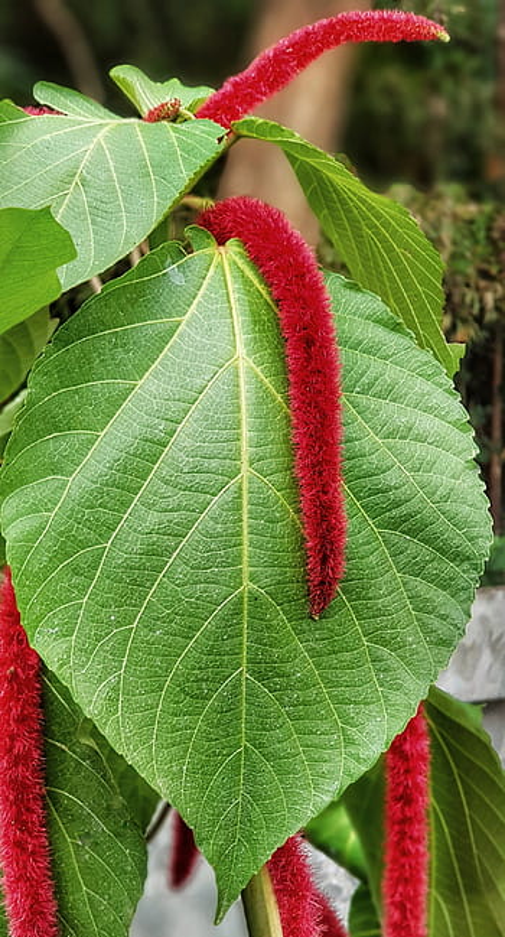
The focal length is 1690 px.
distance camera the drooping red tassel @ (303, 376)
Answer in metres. Leave out the unit. Answer: 0.523
What distance is the dark green leaf @ (370, 238) from the camera at, in metres? Leave out the unit. Answer: 0.618
So how far away from us is the green leaf @ (87, 825) in this picture, in metres? Leave out the unit. Answer: 0.583
What is the direct line distance between the green leaf @ (87, 825) and the dark green leaf @ (370, 238), in metres? Leave out the unit. Answer: 0.233
For this image, determine the depth of the surface at (182, 153). Answer in metres. Leave out the unit. Answer: 0.550
I want to know how far the surface at (116, 202) is from the camera. Answer in metres. Leave out the unit. Answer: 0.549
